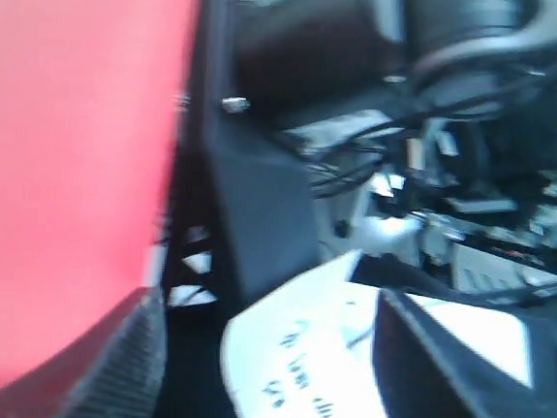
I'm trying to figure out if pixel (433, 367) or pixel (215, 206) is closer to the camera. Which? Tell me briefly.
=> Going with pixel (433, 367).
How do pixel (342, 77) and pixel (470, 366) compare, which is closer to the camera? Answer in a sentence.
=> Pixel (470, 366) is nearer.
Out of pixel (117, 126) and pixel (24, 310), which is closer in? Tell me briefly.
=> Closer: pixel (24, 310)
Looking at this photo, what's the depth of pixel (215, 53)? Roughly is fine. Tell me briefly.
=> 8 inches or so.
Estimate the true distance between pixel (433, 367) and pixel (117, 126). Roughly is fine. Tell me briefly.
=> About 7 inches, straight-line.
